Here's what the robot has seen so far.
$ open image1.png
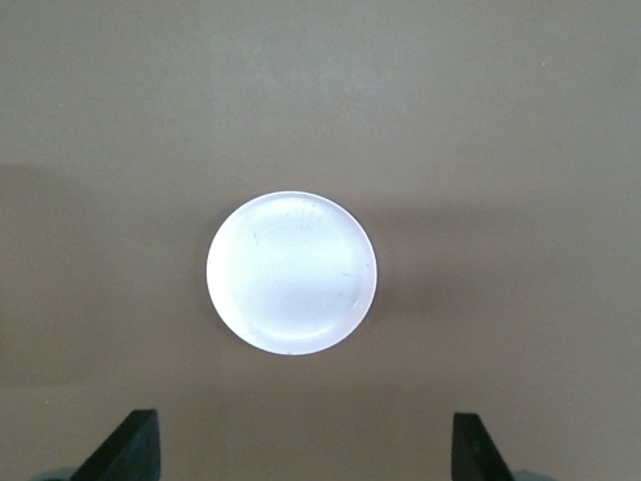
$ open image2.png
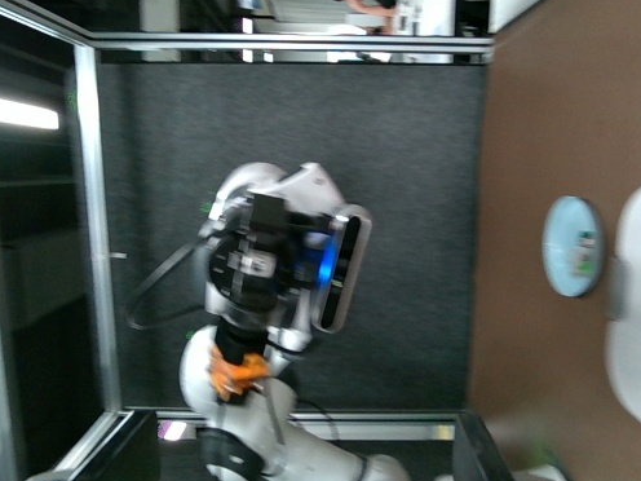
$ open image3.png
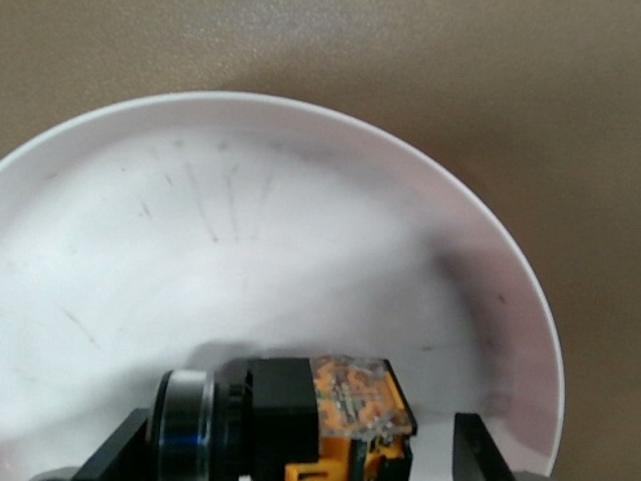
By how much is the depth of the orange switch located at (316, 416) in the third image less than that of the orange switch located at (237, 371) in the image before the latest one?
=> 424 millimetres
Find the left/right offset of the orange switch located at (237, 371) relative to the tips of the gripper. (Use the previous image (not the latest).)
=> left by 104 millimetres
